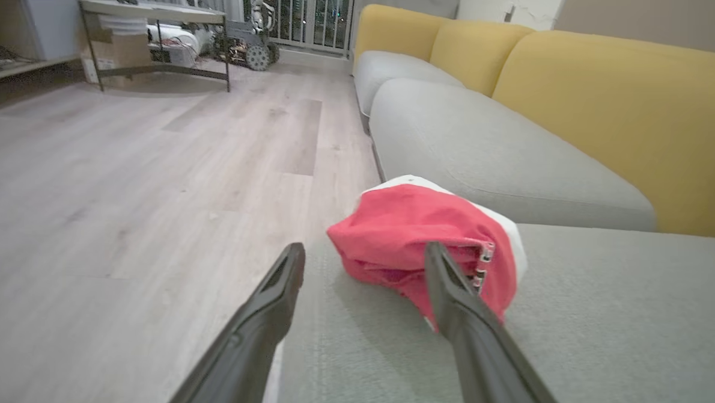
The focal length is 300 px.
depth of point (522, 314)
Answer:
29.8 cm
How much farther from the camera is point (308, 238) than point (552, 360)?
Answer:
66.2 cm
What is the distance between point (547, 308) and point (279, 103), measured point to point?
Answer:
205.8 cm
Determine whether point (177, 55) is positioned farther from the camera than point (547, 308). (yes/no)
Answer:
yes
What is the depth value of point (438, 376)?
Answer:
24.0 cm
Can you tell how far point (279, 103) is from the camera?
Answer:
206.9 cm
